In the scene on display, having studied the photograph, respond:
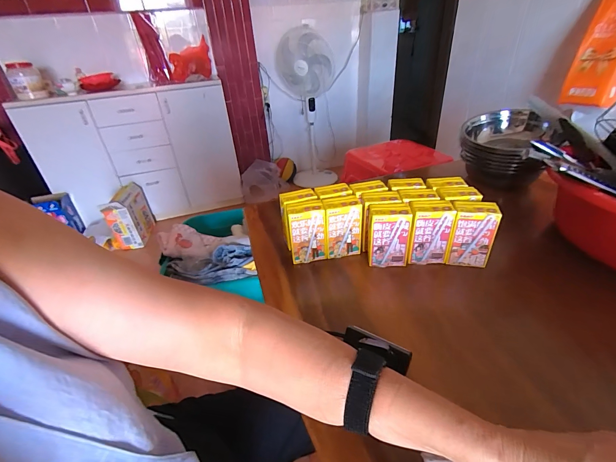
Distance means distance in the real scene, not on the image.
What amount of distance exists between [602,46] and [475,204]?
998mm

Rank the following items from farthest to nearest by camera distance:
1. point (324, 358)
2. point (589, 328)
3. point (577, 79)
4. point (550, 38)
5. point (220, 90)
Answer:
point (220, 90) > point (550, 38) > point (577, 79) > point (589, 328) > point (324, 358)

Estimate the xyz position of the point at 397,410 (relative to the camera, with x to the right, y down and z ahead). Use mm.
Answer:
(69, 138, 233)

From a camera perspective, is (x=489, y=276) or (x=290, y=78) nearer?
(x=489, y=276)

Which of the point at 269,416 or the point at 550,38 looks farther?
the point at 550,38

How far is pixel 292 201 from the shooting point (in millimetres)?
549

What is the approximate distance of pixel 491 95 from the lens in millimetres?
1658

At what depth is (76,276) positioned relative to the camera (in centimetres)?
21.5

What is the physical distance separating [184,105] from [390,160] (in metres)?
1.546

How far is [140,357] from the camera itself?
0.818 feet

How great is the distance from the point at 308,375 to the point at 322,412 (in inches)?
1.37

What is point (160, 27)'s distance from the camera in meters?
2.246

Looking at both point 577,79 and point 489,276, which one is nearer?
point 489,276

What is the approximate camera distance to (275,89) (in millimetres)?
2443

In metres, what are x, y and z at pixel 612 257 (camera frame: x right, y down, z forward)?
(0.479, 0.042, 0.478)

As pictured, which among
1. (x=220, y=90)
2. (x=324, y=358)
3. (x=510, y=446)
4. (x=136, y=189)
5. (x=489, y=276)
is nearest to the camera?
(x=510, y=446)

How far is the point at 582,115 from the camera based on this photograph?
106.2 centimetres

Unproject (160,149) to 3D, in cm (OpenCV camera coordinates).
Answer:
(-101.7, -56.6, 209.8)

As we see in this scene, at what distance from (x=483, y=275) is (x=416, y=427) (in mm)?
369

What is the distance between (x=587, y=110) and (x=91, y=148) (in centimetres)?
259.3

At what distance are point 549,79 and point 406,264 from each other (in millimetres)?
1384

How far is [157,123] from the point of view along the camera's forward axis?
6.616 ft

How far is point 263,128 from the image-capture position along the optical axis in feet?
8.377
